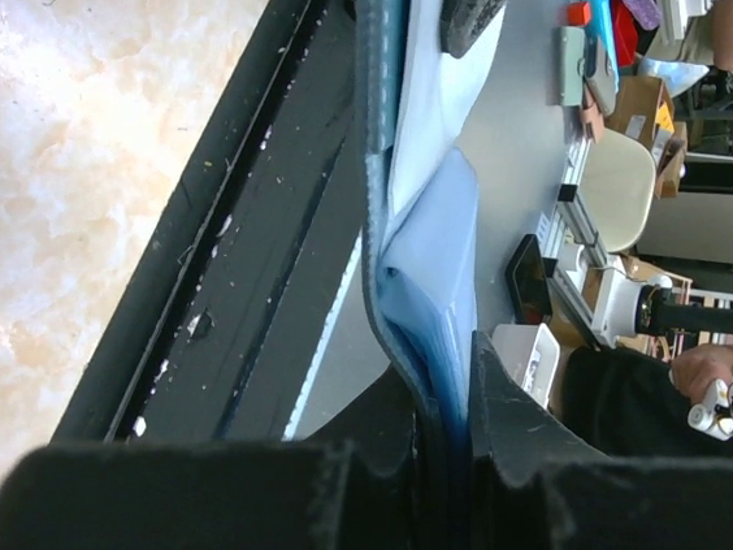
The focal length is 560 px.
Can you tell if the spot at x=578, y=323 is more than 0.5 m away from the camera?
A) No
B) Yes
B
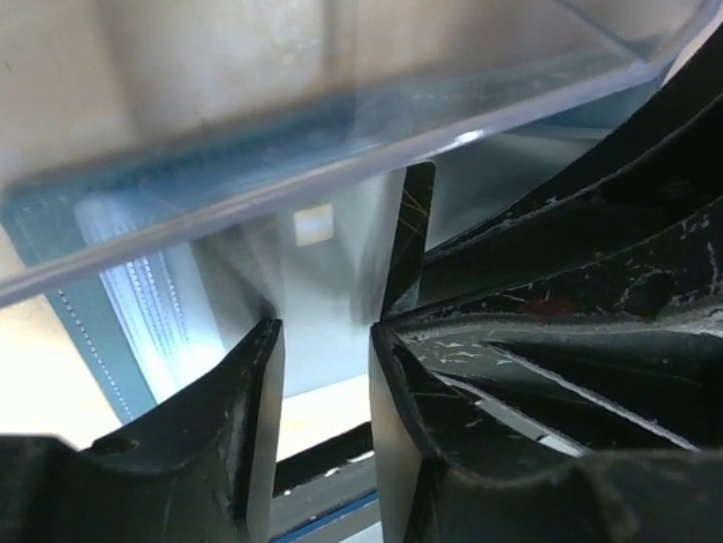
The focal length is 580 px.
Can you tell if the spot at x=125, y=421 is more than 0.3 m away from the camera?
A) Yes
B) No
B
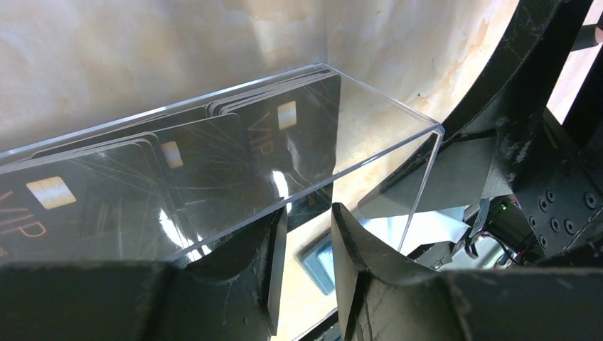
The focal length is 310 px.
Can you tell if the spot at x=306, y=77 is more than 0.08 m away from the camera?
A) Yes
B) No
A
